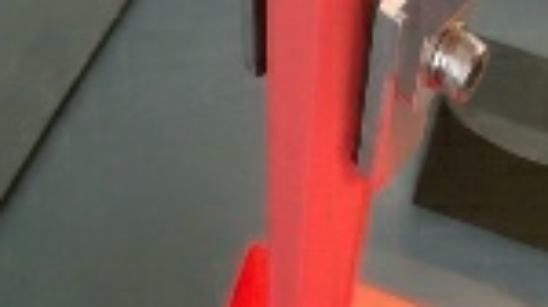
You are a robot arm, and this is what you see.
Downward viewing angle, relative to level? 47 deg
